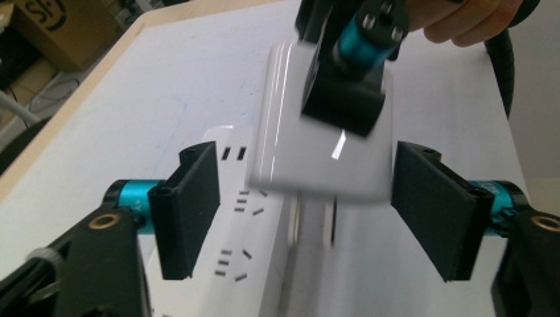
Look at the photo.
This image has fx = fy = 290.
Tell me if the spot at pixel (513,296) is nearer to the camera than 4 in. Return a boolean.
true
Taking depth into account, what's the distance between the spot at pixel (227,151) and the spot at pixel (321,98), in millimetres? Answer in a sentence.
The distance separating the spot at pixel (227,151) and the spot at pixel (321,98) is roughly 155 mm.
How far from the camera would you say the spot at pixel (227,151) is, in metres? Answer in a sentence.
The spot at pixel (227,151) has a depth from the camera of 0.232 m.
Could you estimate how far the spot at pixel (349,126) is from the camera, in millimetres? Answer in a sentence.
The spot at pixel (349,126) lies at roughly 93 mm from the camera.
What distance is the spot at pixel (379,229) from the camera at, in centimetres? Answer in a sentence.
The distance between the lens and the spot at pixel (379,229) is 19.1 cm.
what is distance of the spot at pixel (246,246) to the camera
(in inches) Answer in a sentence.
Relative to the camera, the spot at pixel (246,246) sits at a depth of 7.1 in.
